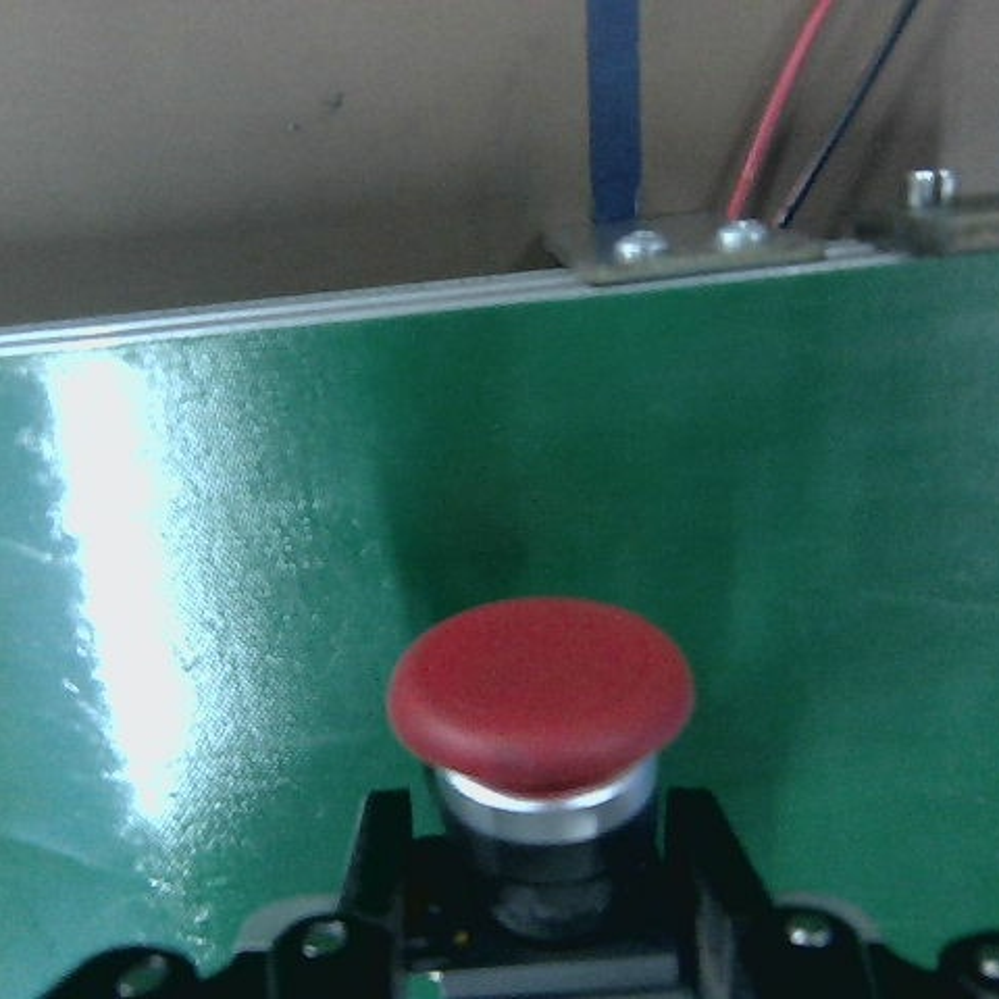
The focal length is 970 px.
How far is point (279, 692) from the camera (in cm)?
16.1
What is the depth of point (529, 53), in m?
0.189
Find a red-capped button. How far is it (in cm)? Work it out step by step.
Position in the image: (538, 696)
Edge pixels: (390, 697), (694, 697)
Apparent span = 694 - 390 = 304 px
Real span ≈ 4.0 cm
Depth = focal length · real span / apparent span = 970 · 4.0 / 304 = 12.8 cm
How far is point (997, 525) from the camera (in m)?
0.149
